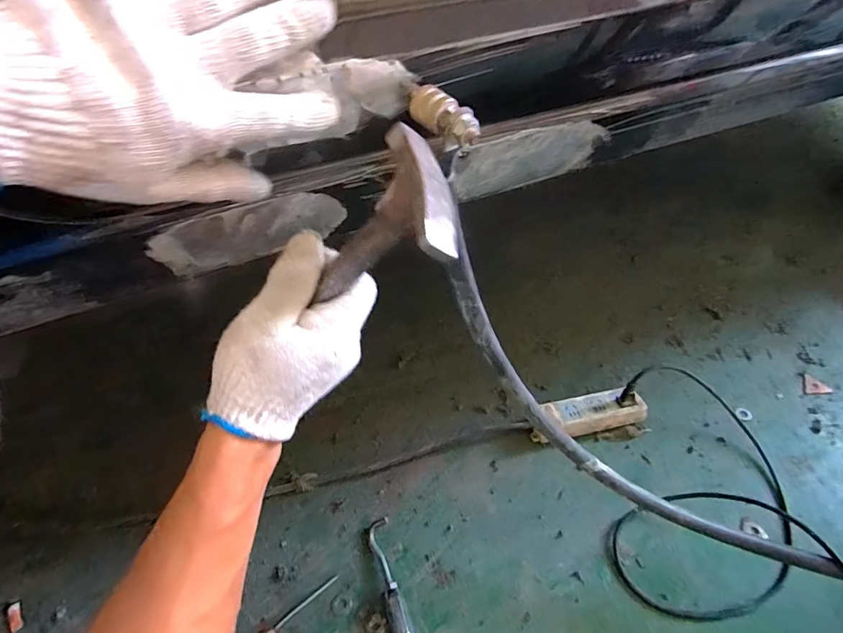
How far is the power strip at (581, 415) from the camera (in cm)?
70.2
